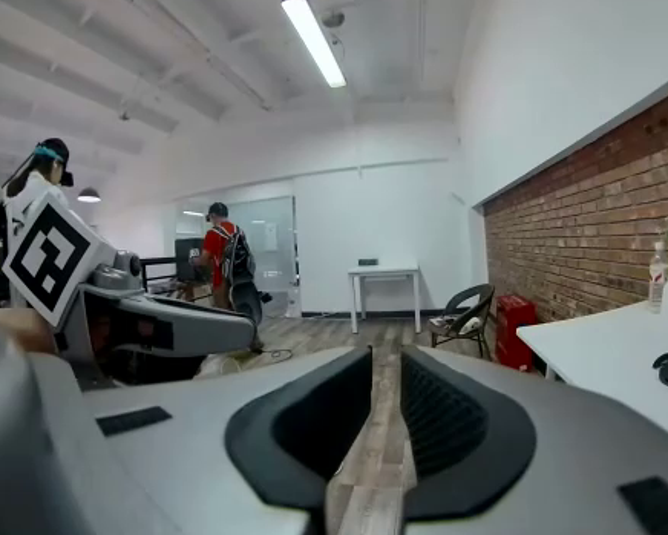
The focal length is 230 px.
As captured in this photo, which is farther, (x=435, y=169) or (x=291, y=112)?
(x=291, y=112)

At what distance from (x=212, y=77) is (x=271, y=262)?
300.4 centimetres

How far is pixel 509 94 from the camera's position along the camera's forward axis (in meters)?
1.029

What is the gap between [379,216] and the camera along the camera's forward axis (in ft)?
10.144

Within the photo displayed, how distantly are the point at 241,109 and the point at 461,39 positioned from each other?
385.0cm

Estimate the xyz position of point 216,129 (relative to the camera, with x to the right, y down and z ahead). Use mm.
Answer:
(-2394, -2569, 3935)

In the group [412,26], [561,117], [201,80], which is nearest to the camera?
[561,117]

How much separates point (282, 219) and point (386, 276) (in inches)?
73.95

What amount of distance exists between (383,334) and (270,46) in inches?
145.95

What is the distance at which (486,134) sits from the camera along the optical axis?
1631 millimetres

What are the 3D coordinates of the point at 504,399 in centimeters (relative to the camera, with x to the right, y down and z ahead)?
(5.2, 4.5, 5.8)

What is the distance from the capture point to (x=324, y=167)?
10.809 ft

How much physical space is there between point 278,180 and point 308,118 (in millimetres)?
1113

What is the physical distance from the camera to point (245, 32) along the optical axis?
179.4cm

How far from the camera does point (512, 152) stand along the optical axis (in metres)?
1.208

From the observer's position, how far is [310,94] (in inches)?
123.33

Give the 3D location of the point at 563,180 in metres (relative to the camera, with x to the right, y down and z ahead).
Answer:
(1.281, -0.462, 0.855)

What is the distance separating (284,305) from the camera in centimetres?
384.6

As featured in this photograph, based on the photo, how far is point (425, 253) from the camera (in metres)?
2.921

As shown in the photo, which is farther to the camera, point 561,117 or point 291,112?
point 291,112

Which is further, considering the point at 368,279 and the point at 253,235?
the point at 253,235

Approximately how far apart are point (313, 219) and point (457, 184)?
213.5 cm

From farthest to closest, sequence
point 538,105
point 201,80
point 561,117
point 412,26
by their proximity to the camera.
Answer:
point 201,80 > point 412,26 > point 538,105 > point 561,117
